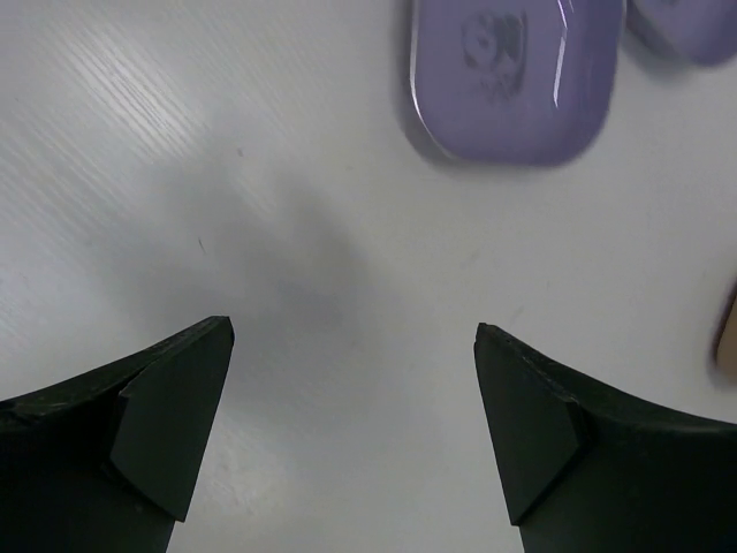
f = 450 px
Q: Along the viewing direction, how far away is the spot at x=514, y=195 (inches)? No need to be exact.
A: 13 in
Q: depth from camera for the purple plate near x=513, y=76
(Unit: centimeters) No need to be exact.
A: 30 cm
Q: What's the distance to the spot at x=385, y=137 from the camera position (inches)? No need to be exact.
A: 11 in
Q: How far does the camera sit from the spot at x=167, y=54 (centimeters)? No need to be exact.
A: 23 cm
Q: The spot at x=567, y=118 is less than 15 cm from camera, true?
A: No
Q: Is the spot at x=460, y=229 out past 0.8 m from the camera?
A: No
